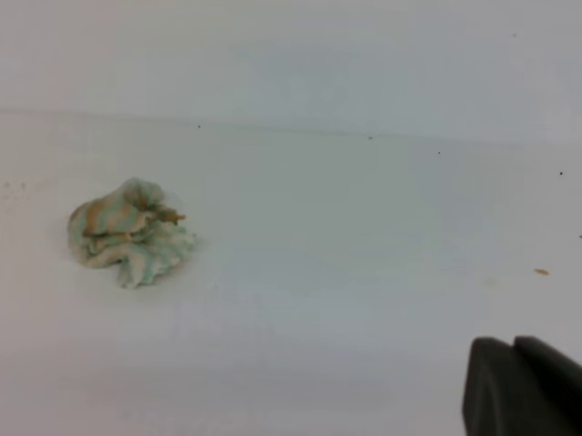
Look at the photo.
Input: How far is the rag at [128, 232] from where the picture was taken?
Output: Somewhere near 0.365 m.
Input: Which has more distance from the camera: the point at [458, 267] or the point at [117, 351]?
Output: It's the point at [458, 267].
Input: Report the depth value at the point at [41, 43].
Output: I'd say 0.545 m.
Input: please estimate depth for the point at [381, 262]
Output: Around 0.417 m.
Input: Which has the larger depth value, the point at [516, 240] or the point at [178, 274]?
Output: The point at [516, 240].
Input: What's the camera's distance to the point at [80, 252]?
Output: Looks like 0.371 m.
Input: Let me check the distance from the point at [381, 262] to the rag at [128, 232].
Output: Approximately 0.185 m.
